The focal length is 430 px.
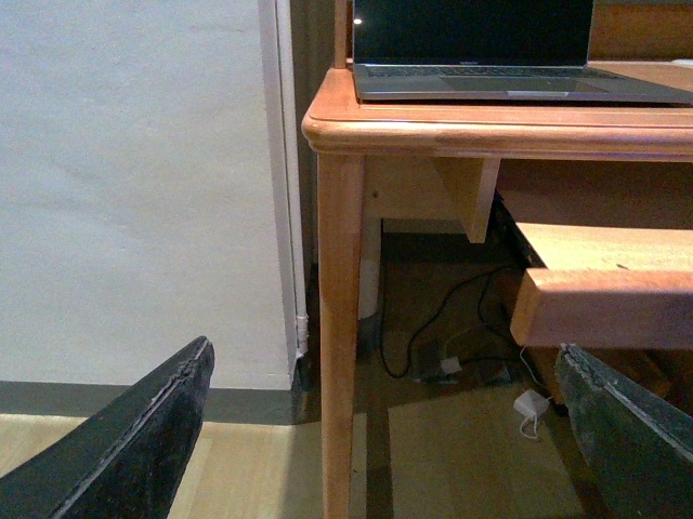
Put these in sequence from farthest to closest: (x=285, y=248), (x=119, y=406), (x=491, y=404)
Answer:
(x=491, y=404) > (x=285, y=248) > (x=119, y=406)

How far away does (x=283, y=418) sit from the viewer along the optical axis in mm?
944

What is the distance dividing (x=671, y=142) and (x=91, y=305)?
34.20 inches

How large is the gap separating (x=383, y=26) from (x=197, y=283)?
508 millimetres

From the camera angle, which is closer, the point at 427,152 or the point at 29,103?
the point at 427,152

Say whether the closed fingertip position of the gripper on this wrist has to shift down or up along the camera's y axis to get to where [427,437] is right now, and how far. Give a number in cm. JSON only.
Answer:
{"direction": "down", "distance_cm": 34.3}

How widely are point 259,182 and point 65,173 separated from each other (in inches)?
11.71

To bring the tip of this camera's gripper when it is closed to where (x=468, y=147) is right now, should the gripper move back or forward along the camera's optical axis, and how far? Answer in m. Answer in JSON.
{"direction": "forward", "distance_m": 0.212}

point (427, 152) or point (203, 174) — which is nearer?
point (427, 152)

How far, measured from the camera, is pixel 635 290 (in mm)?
234

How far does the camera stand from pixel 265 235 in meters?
0.718

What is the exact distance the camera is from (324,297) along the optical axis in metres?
0.423

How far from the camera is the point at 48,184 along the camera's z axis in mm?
668

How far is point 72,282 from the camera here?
76.4 centimetres

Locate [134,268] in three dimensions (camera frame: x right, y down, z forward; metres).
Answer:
(-0.367, 0.005, 0.748)

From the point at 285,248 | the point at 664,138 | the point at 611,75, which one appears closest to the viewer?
the point at 664,138

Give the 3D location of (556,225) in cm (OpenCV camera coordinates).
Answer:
(16.6, -3.2, 33.9)

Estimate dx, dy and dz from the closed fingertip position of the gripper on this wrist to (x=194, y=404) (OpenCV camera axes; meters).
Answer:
(-0.040, 0.008, -0.012)

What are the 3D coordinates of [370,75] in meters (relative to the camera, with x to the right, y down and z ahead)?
(0.026, -0.201, 0.454)

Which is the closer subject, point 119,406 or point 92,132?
point 119,406

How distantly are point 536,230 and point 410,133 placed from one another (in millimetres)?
122

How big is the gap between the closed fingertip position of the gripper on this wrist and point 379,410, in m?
0.925

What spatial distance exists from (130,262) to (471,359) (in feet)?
2.693

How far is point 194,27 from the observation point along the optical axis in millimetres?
558

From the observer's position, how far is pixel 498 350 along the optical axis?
3.713 ft

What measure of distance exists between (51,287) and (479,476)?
879 mm

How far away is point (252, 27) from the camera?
1.842ft
